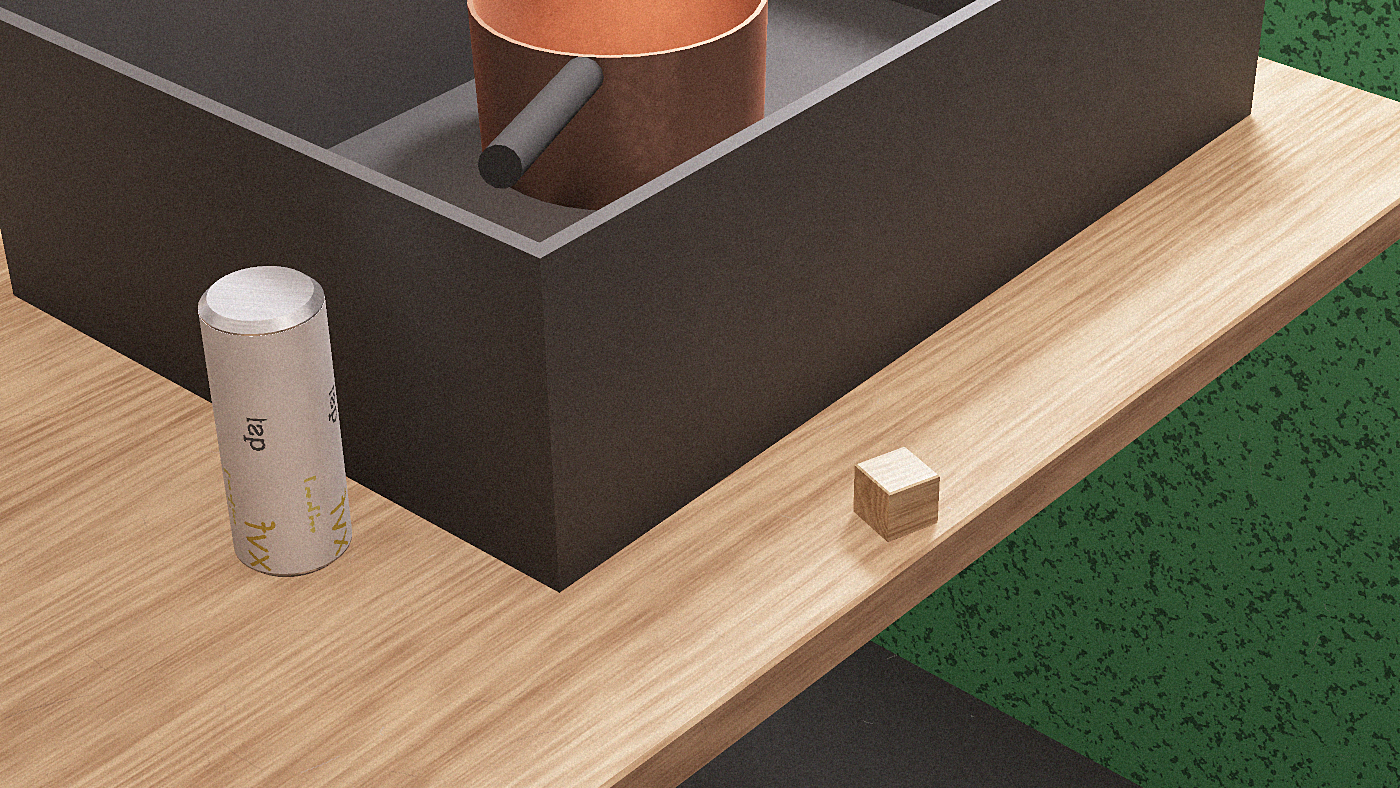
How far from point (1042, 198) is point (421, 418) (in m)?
0.383

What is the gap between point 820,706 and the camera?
6.878 feet

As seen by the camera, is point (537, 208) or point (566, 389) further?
point (537, 208)

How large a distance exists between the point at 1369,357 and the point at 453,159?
0.675 meters

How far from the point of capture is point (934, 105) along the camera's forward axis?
115.1 cm

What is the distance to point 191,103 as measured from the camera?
1.081 m

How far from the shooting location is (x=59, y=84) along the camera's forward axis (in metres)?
1.149

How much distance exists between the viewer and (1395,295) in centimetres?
162.5

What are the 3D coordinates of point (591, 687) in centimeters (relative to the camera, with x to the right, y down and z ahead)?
(-4.5, 12.3, 100.1)

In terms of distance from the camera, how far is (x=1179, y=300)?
4.113 ft

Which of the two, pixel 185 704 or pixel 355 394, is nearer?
pixel 185 704

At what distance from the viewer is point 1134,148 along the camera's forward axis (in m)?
1.329

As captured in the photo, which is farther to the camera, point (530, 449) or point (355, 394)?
point (355, 394)

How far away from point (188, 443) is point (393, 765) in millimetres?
261

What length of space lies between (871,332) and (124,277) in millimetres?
371

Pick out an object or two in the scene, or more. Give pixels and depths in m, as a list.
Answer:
- pot [610, 93]: 1.294 m
- block [896, 494]: 1.068 m

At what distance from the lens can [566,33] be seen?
1445 mm

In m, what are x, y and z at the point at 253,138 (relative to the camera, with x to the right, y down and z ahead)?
(-0.197, -0.113, 1.059)
